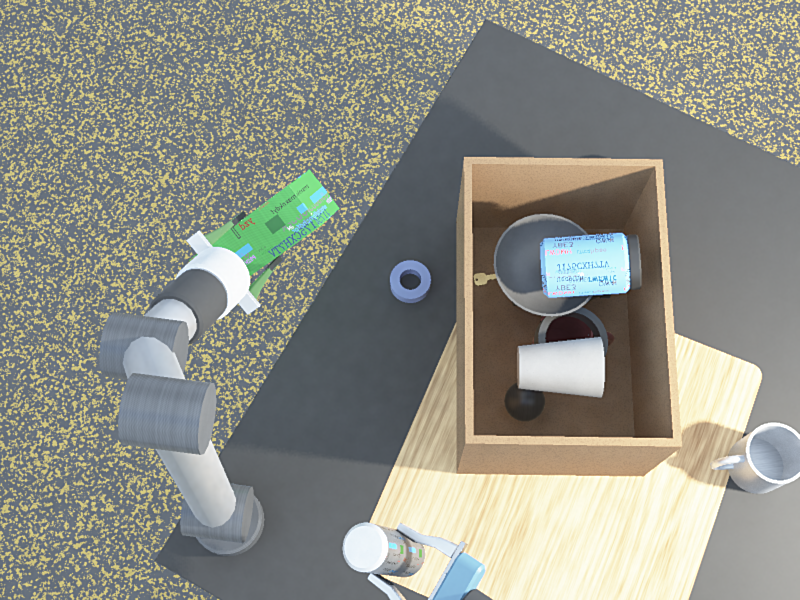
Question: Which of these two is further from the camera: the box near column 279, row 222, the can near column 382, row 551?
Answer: Between the box near column 279, row 222 and the can near column 382, row 551, the greater distance from the camera belongs to the box.

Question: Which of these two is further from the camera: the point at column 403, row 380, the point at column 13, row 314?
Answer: Between the point at column 403, row 380 and the point at column 13, row 314, the greater distance from the camera belongs to the point at column 13, row 314.

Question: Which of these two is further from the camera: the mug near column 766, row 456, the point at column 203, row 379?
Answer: Between the mug near column 766, row 456 and the point at column 203, row 379, the greater distance from the camera belongs to the point at column 203, row 379.

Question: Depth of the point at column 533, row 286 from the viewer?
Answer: Seen from the camera, the point at column 533, row 286 lies at a depth of 4.8 feet.

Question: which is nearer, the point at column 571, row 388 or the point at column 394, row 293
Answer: In the comparison between the point at column 571, row 388 and the point at column 394, row 293, the closer to the camera is the point at column 571, row 388.

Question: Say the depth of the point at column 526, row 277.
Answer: The image puts the point at column 526, row 277 at a depth of 4.8 feet.

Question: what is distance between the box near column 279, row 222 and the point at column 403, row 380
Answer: The distance of the box near column 279, row 222 from the point at column 403, row 380 is about 1.0 feet.

